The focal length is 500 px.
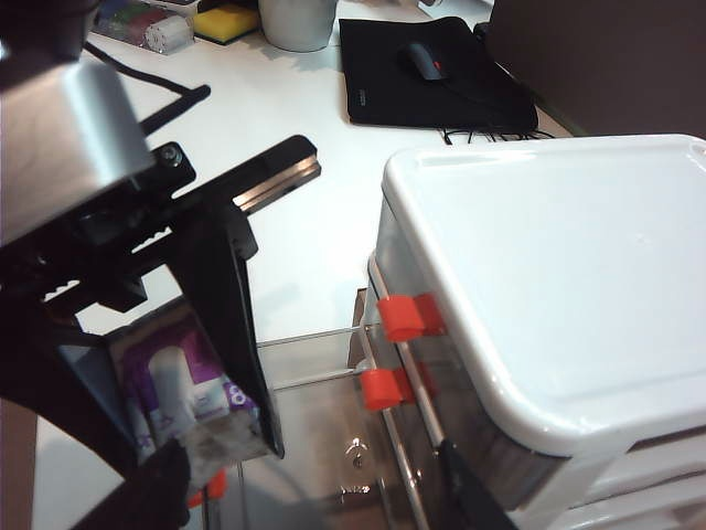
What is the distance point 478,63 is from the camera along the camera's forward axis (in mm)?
871

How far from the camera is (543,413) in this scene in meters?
0.130

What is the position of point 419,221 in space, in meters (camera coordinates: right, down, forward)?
(0.022, -0.015, 0.180)

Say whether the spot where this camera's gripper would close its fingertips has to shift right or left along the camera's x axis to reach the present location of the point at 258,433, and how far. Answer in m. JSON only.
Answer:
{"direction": "left", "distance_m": 0.023}

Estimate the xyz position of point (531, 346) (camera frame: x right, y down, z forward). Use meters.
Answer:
(0.050, 0.024, 0.146)

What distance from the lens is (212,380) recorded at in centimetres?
16.5

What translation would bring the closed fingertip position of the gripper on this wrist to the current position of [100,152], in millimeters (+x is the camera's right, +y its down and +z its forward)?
(-46, -61, 12)

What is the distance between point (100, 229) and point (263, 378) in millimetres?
73

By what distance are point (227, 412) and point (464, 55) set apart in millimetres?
867

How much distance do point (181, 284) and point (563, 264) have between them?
129 millimetres

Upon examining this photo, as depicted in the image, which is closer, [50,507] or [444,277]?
[444,277]

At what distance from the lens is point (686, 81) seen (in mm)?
574

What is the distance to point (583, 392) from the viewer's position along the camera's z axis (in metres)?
0.136

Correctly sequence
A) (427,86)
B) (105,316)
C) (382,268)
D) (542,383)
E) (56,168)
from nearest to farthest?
(56,168), (542,383), (382,268), (105,316), (427,86)

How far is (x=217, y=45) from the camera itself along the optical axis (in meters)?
0.873

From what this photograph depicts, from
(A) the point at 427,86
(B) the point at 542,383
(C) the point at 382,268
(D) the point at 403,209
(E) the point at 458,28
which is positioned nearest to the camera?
(B) the point at 542,383

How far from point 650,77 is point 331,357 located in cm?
56.5

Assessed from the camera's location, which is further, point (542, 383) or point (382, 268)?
point (382, 268)

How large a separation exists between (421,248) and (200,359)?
0.084 m

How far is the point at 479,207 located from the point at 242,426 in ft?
0.376

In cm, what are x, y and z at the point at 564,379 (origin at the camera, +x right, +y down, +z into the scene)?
(5.6, 3.2, 13.9)

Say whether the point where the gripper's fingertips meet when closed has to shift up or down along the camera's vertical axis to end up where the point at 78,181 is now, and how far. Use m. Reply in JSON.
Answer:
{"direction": "up", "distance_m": 0.054}

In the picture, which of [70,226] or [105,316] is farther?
[105,316]

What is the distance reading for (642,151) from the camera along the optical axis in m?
0.230

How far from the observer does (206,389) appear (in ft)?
0.535

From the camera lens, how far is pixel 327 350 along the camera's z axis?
0.299 meters

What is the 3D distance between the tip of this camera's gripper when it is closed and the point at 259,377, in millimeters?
75
